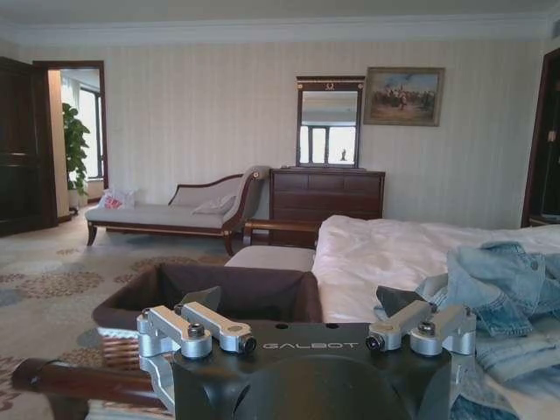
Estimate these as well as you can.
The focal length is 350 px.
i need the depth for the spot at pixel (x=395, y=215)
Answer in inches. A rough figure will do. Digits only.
154

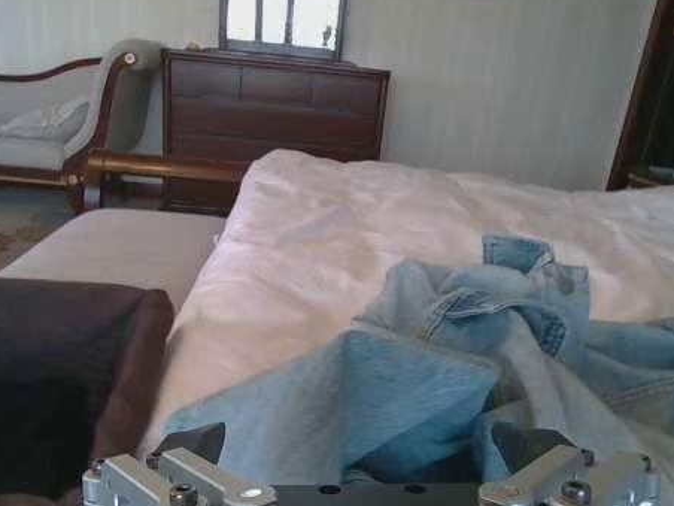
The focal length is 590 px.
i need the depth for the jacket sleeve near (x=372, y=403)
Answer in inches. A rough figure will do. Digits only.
12

